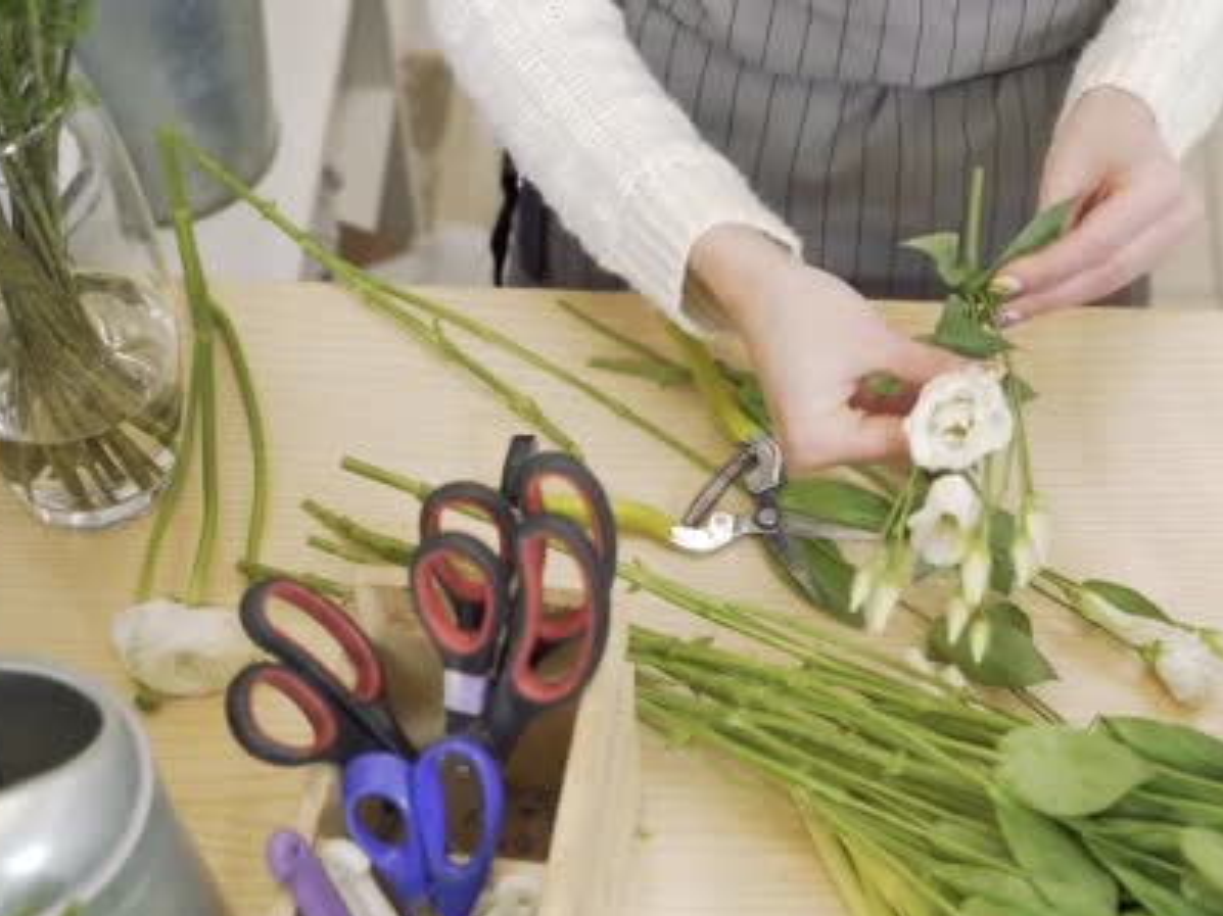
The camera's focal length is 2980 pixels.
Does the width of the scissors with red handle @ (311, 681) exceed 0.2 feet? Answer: Yes.
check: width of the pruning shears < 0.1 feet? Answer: No.
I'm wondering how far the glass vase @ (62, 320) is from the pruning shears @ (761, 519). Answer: The direct distance between the pruning shears @ (761, 519) and the glass vase @ (62, 320) works out to 1.3 feet.
